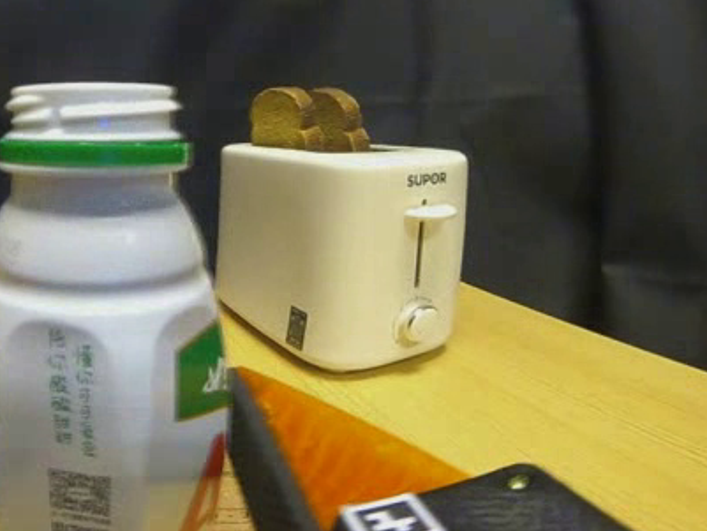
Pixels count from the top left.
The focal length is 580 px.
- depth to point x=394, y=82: 0.634 m
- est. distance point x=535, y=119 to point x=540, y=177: 0.082 m
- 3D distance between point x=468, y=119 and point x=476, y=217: 0.135 m
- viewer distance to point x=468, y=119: 0.677 m
